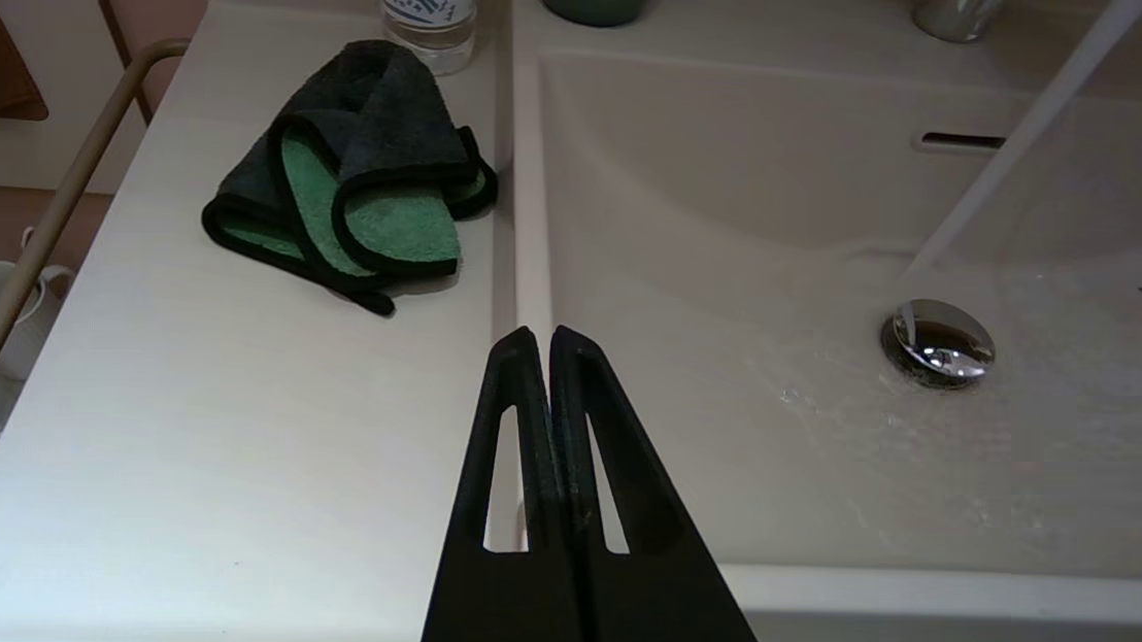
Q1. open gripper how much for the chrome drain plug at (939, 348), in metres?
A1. 0.07 m.

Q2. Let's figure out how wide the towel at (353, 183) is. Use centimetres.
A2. 13 cm.

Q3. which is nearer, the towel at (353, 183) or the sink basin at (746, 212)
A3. The towel.

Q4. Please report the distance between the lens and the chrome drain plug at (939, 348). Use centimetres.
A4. 43 cm.

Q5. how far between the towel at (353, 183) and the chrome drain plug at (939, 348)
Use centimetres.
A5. 39 cm.

